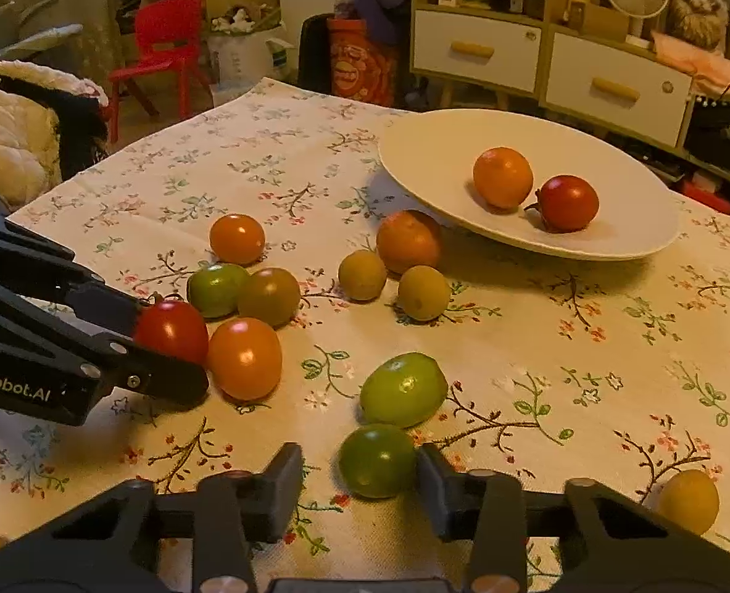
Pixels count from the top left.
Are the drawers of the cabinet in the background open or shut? They are shut.
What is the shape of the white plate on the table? The white plate is round with a shallow, sloping rim.
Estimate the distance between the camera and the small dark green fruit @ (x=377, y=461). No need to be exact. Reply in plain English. Somewhere near 146 millimetres.
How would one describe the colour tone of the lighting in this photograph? The lighting has a warm, yellowish tone.
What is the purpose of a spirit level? A spirit level is used to check whether a surface is perfectly horizontal or vertical.
